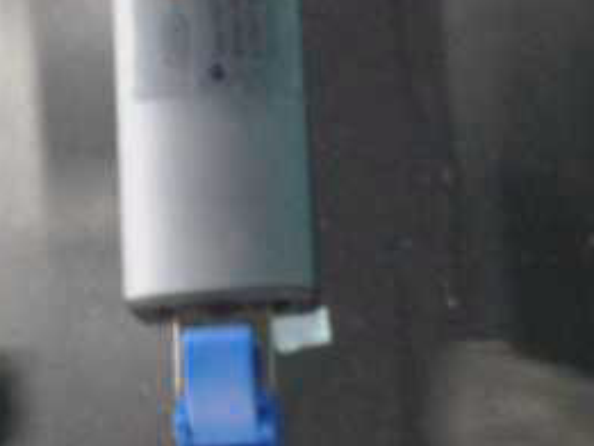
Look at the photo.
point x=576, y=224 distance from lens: 208 mm
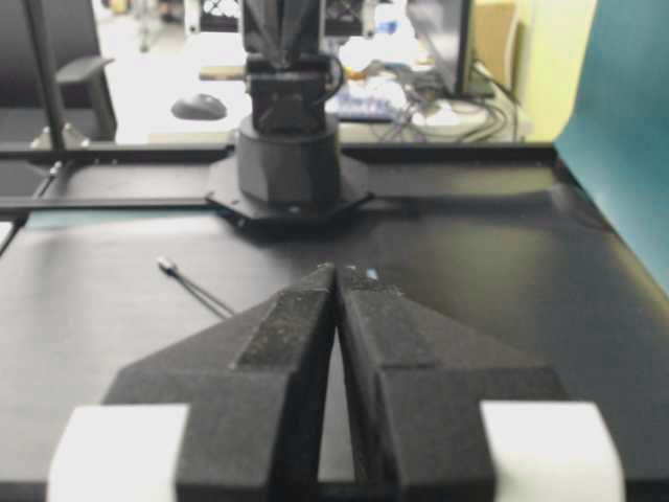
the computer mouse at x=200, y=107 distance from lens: 1176 mm
